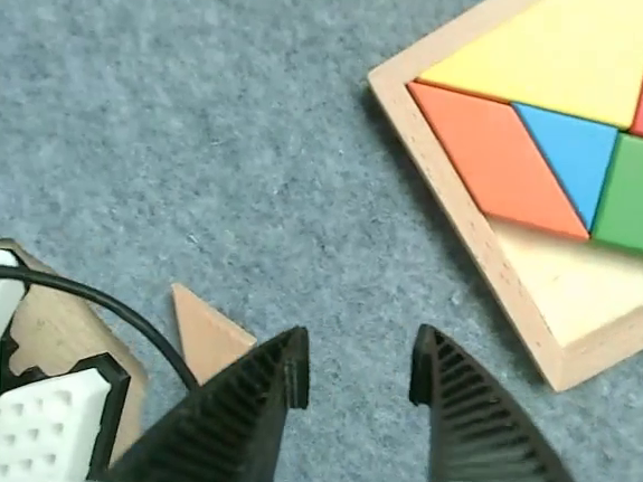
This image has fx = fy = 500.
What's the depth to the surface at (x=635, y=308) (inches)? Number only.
6.3

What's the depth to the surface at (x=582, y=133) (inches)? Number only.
6.2

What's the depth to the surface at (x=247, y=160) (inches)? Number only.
7.1

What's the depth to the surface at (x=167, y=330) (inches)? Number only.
7.2

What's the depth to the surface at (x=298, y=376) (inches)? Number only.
4.5

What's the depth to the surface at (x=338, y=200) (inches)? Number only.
6.9

